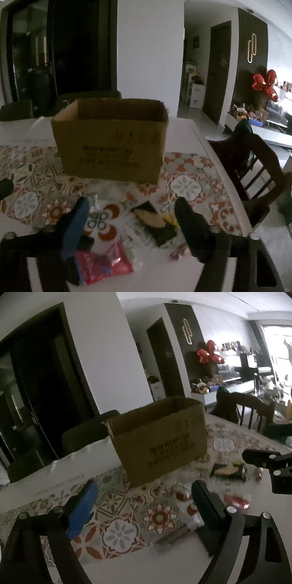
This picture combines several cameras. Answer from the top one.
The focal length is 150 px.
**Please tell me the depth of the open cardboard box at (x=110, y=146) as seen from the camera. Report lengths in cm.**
approx. 27.8 centimeters

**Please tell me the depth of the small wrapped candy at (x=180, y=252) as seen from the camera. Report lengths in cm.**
approx. 18.5 centimeters

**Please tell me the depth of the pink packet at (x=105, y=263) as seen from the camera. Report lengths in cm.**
approx. 15.8 centimeters

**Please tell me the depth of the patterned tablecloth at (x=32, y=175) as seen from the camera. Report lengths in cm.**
approx. 31.5 centimeters

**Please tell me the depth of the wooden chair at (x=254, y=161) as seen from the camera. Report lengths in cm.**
approx. 45.5 centimeters

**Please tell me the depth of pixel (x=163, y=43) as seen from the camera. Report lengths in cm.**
approx. 111.4 centimeters

